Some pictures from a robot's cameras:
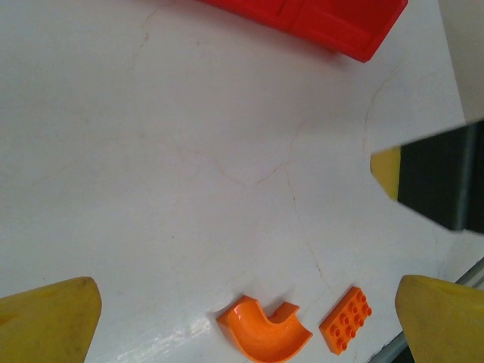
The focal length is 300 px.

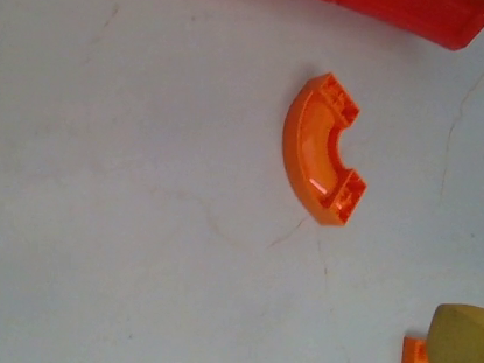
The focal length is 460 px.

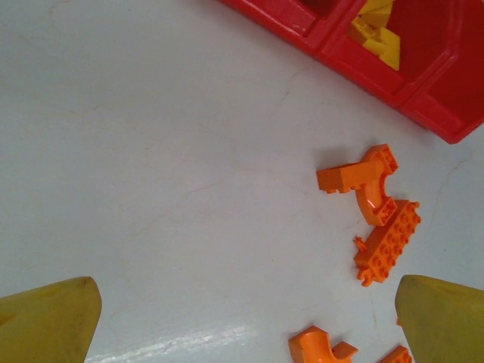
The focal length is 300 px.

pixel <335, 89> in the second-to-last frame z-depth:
27 centimeters
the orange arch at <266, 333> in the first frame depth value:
24 centimeters
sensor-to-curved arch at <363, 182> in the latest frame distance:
28 centimeters
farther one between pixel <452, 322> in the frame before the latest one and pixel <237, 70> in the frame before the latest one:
pixel <237, 70> in the frame before the latest one
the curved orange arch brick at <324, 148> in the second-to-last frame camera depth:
27 centimeters
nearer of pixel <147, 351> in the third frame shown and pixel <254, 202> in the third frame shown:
pixel <147, 351> in the third frame shown
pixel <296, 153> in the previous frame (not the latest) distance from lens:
26 centimeters
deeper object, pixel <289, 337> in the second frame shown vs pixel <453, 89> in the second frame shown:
pixel <453, 89> in the second frame shown
